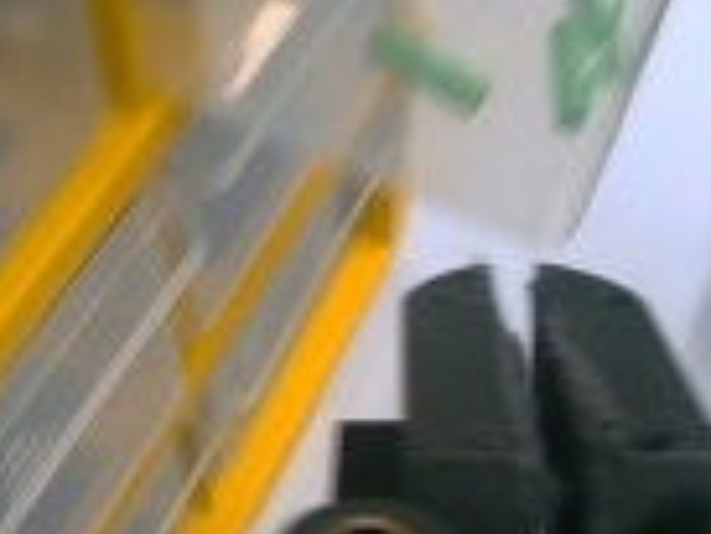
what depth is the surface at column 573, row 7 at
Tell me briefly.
15.6 centimetres from the camera.
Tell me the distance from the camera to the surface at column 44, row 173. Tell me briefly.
Maybe 19.1 centimetres.
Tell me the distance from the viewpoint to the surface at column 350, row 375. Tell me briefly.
42.9 centimetres.
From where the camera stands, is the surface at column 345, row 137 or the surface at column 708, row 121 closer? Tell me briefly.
Looks like the surface at column 345, row 137.
